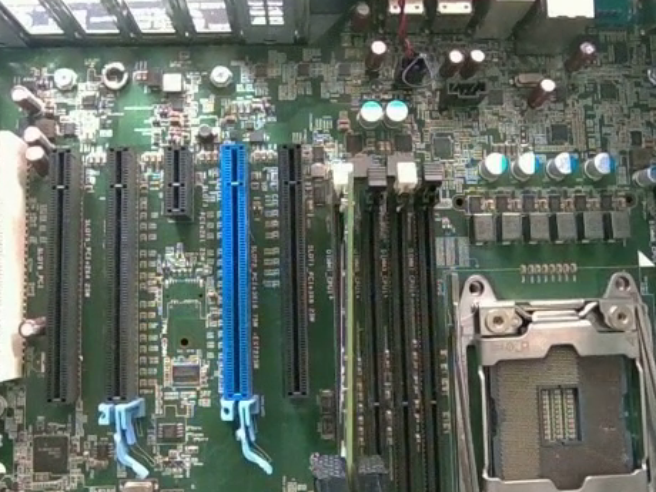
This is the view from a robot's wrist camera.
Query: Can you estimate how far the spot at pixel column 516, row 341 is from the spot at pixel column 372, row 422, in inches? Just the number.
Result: 2
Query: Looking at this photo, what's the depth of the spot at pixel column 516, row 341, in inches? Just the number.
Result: 8
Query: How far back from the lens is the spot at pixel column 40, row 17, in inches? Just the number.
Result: 8
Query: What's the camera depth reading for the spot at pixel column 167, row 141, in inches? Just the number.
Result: 8
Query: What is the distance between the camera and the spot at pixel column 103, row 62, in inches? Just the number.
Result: 8
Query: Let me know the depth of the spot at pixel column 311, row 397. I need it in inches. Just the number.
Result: 8
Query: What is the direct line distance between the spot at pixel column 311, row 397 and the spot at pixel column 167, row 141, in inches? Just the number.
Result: 4
